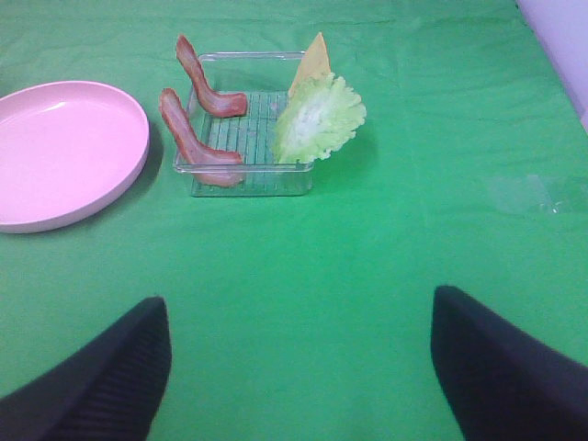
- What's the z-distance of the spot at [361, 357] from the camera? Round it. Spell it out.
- fourteen inches
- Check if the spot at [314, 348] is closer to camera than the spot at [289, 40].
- yes
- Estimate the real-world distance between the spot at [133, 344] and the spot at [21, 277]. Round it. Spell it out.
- fifteen inches
